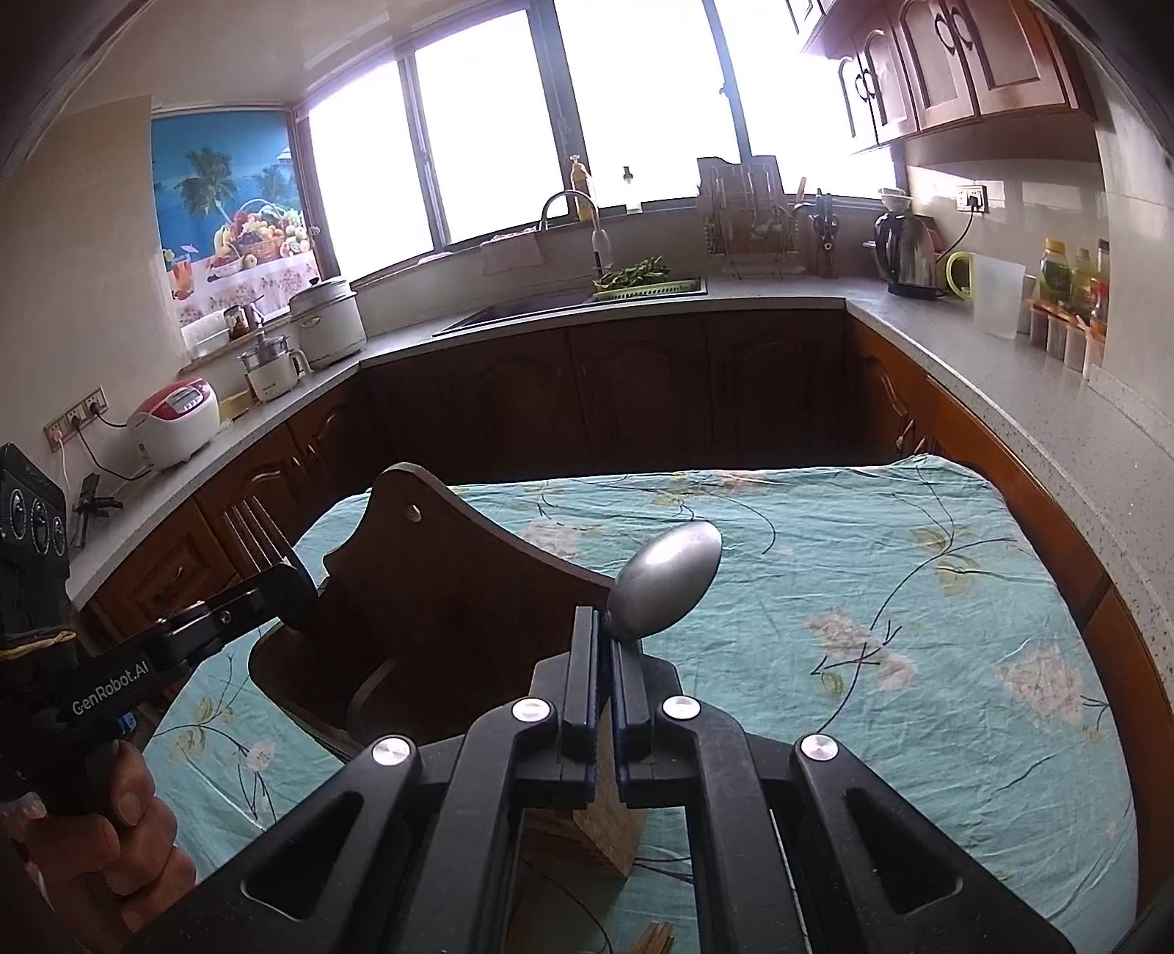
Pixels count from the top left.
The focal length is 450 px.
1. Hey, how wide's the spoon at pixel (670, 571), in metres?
Looks like 0.02 metres.
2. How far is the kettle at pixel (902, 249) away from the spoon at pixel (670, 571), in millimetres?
Roughly 1257 millimetres.
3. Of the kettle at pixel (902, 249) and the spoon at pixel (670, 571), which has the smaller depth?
The spoon is nearer the lens.
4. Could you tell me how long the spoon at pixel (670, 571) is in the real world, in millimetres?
38 millimetres.
